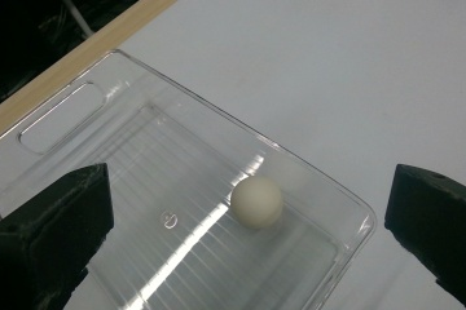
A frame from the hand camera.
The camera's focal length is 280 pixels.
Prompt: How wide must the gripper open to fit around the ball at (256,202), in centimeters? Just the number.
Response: 4.1

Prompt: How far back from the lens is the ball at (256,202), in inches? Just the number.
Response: 8.5

